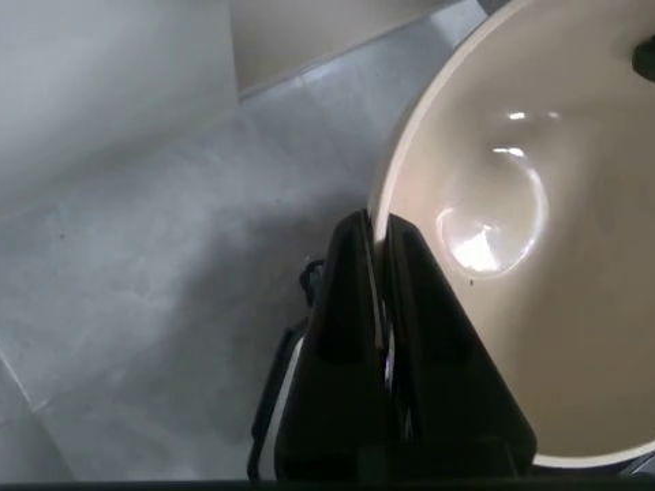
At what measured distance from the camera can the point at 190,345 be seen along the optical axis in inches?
25.89

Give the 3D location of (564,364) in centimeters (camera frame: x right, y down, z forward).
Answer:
(8.7, 4.4, 15.9)

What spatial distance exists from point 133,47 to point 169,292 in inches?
16.02

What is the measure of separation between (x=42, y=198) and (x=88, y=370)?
264 mm

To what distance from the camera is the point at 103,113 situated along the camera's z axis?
15.16 inches

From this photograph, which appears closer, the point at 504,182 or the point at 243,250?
the point at 504,182

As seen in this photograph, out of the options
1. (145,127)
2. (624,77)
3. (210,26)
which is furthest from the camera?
(145,127)

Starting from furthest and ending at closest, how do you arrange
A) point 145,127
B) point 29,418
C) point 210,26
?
point 29,418 > point 145,127 > point 210,26

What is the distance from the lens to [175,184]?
653 mm

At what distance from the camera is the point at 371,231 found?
0.111m

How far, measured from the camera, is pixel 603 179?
0.549 feet

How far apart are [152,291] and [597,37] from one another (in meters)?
0.626

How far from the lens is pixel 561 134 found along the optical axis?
0.163 m

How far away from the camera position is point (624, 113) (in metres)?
0.155

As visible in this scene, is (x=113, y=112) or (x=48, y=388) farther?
(x=48, y=388)

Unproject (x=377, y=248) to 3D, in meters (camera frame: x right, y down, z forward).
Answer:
(0.012, 0.001, 0.109)

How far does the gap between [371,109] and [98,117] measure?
423 millimetres

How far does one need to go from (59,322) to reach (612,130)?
0.681m

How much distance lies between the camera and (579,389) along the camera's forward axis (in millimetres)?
151

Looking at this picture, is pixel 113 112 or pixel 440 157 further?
pixel 113 112

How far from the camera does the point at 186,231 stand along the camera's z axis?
65.5 centimetres

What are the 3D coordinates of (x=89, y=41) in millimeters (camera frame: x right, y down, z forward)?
(-149, -128, 283)

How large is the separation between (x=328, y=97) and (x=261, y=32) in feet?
0.552
